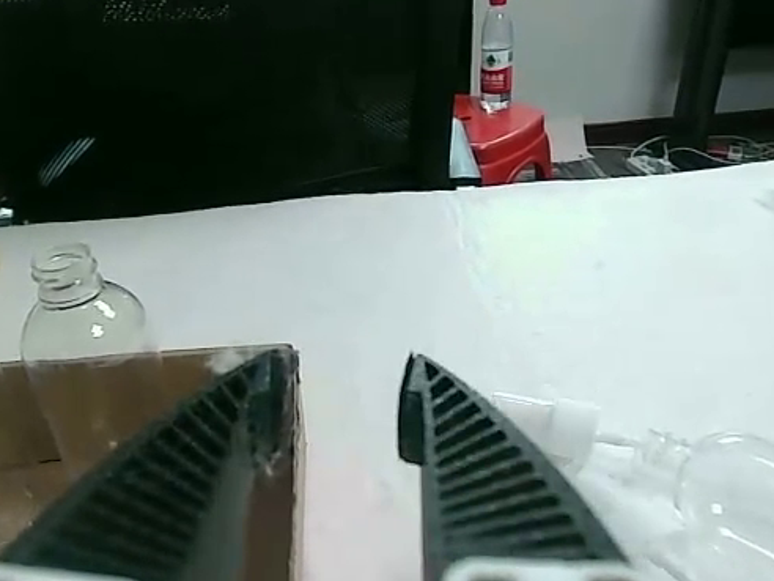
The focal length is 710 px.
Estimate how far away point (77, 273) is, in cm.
22.4
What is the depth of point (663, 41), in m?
2.231
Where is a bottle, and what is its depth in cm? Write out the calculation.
Position in the image: (88, 320)
Endpoints: (29, 377), (145, 328)
Size in pixels = √((145 - 29)² + (377 - 328)²) = 126 px
Physical size ≈ 4.0 cm
Depth = focal length · physical size / size in pixels = 710 · 4.0 / 126 = 22.5 cm
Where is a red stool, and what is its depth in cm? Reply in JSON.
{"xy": [508, 140], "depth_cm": 145.4}
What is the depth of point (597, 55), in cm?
223.9
